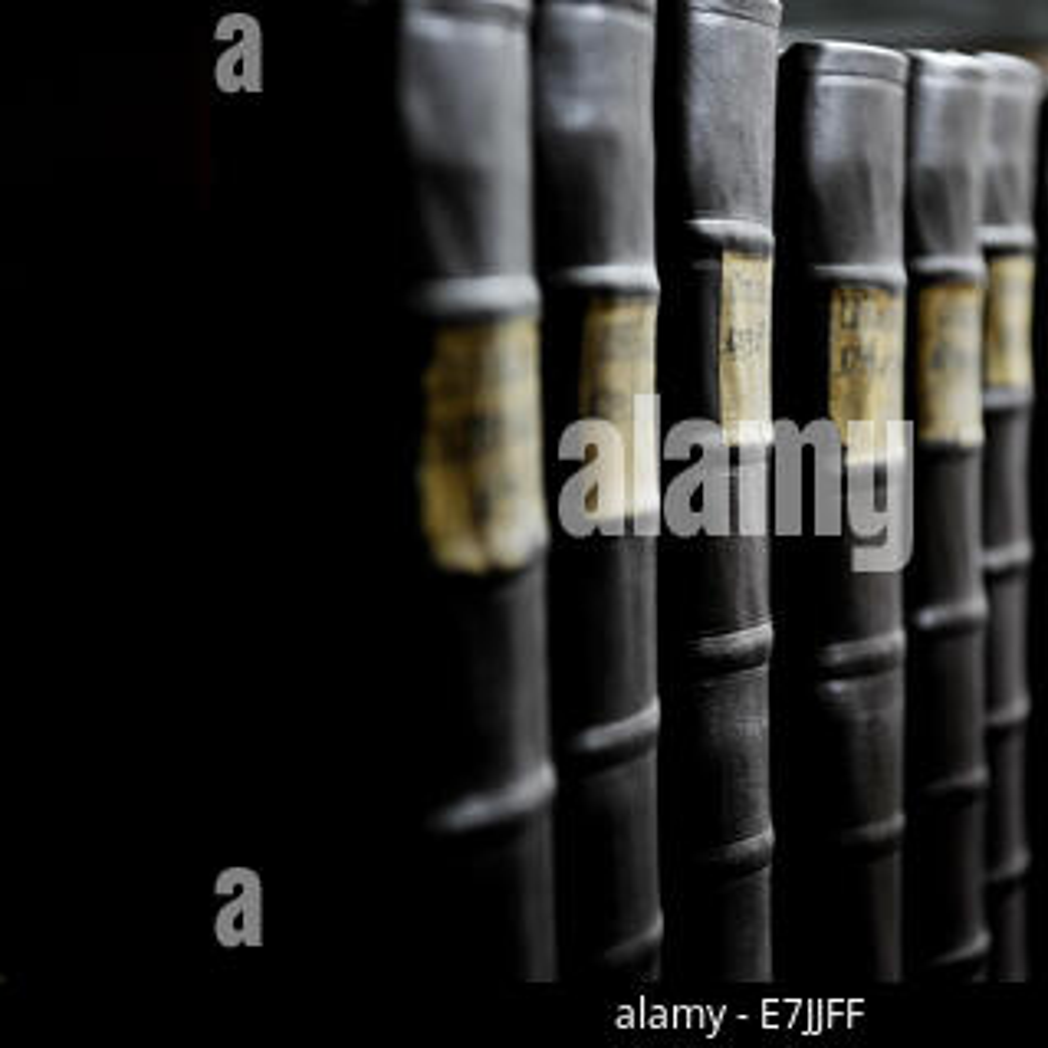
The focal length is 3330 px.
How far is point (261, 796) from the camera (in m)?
0.728
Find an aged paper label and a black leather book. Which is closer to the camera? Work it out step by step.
Aged paper label: pixel (484, 448), depth ≈ 71.5 cm
Black leather book: pixel (842, 556), depth ≈ 86.3 cm
Comparison: 71.5 < 86.3
Answer: aged paper label
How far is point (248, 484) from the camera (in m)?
0.721
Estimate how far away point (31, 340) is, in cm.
71.6
